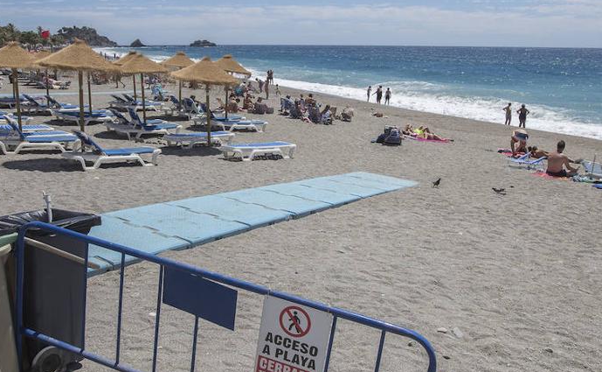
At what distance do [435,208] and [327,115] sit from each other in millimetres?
12783

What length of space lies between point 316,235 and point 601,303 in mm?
3466

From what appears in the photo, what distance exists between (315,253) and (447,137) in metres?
15.0

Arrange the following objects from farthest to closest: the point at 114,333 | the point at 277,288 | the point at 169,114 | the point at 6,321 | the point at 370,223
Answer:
1. the point at 169,114
2. the point at 370,223
3. the point at 277,288
4. the point at 114,333
5. the point at 6,321

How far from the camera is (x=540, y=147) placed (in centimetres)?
2047

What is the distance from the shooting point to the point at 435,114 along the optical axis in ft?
103

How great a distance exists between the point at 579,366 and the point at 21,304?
445 centimetres

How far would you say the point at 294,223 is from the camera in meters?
7.97

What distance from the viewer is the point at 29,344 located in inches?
136

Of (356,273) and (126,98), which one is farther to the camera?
(126,98)

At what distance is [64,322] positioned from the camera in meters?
3.45

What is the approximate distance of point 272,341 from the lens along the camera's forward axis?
289 centimetres

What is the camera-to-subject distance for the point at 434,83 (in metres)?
56.1

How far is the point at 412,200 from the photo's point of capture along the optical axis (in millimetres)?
10166

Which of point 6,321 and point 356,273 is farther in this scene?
point 356,273

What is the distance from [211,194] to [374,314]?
476 cm

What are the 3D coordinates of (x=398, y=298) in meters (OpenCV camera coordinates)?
(1.01, 1.16, 5.67)

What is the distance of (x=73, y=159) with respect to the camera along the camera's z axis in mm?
10842

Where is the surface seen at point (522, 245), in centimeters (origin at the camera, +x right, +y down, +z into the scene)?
(325, 86, 806)

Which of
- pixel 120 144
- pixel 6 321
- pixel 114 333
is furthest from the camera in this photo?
pixel 120 144

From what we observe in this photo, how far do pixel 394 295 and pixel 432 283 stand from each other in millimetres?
690

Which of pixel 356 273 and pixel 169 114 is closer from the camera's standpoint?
pixel 356 273

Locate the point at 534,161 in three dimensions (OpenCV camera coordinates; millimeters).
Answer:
(6432, -697, 15058)
